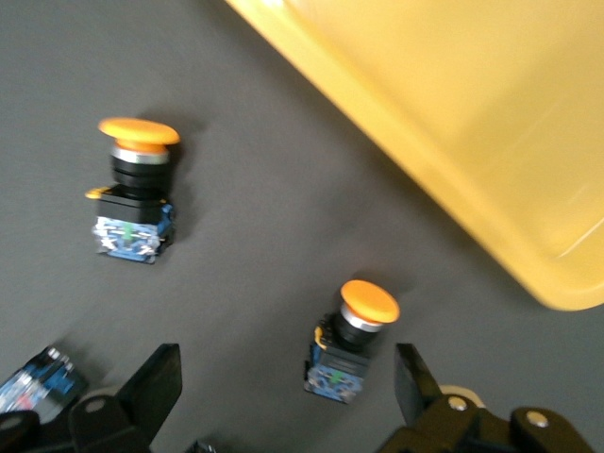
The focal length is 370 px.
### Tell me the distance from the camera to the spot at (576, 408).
0.291 m.

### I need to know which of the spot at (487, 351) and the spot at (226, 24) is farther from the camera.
The spot at (487, 351).

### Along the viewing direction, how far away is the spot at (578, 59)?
0.212 m.

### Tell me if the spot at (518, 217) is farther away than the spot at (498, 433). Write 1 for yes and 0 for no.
1

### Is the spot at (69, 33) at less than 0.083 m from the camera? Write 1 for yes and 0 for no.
0

